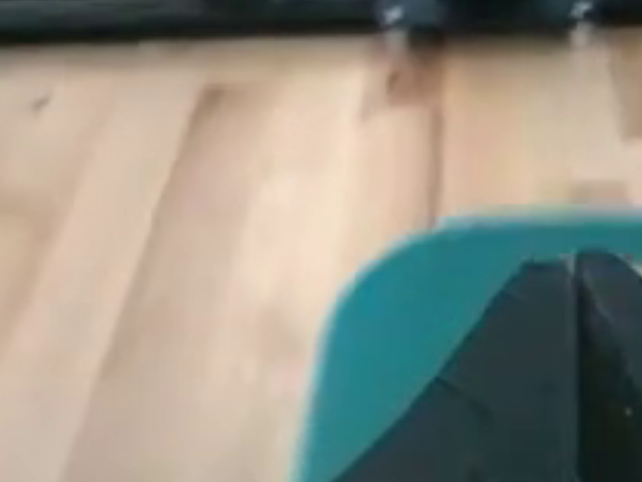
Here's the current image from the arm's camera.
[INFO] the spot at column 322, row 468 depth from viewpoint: 0.273 meters
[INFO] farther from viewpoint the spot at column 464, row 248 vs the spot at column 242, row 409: the spot at column 242, row 409
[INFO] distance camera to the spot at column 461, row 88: 0.536 meters
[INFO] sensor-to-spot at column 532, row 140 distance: 0.500 meters
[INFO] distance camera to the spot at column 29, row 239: 0.503 meters
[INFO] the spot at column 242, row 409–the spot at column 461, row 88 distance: 0.218 meters
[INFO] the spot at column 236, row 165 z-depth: 0.519 meters
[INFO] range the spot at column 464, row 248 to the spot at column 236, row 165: 0.235 meters
